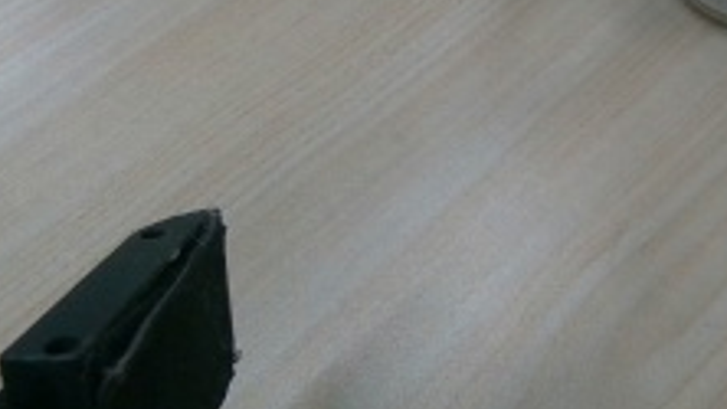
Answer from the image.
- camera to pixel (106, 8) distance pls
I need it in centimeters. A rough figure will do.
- 18 centimeters
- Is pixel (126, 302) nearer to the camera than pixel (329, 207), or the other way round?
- Pixel (126, 302)
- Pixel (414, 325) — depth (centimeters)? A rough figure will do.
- 13 centimeters
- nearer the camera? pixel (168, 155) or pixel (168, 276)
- Pixel (168, 276)
